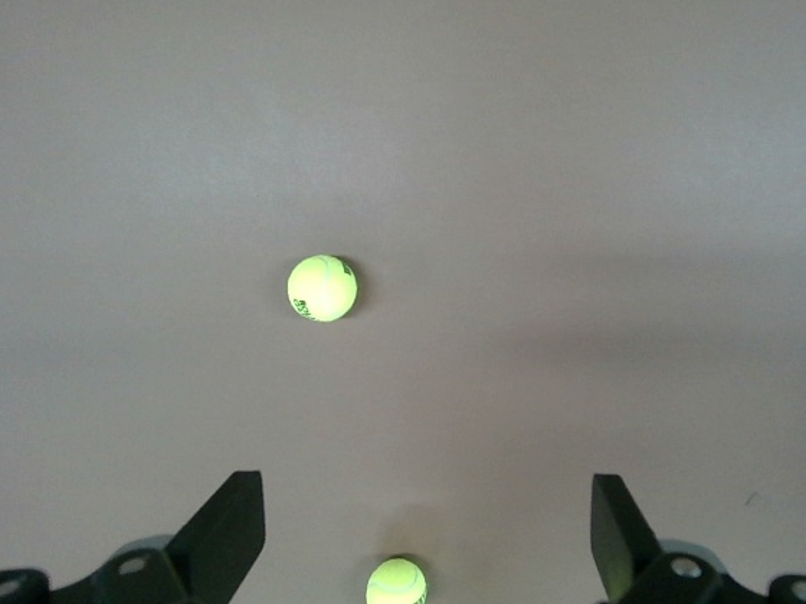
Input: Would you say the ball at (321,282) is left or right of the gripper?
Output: Left
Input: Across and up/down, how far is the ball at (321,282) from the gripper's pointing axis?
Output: Left 5.1 in, up 1.6 in
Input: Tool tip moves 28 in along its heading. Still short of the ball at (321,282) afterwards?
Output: No
